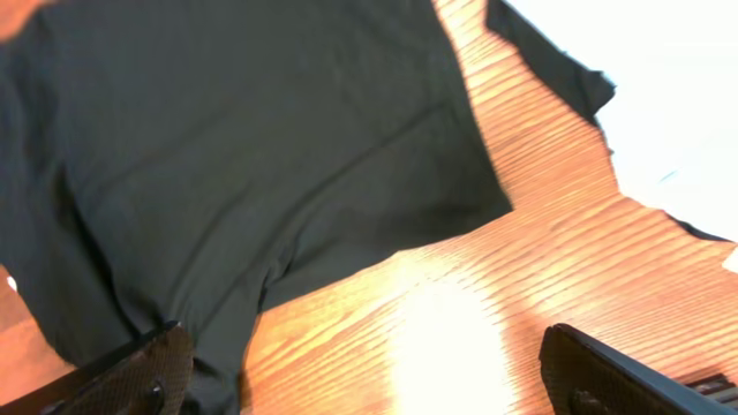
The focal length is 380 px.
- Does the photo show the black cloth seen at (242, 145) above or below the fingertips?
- Above
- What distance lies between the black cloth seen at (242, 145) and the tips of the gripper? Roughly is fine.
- 13 in
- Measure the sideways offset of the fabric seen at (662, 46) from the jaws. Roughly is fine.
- 9 in right
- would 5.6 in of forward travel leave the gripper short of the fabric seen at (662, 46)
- Yes
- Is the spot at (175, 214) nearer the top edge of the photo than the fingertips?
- Yes
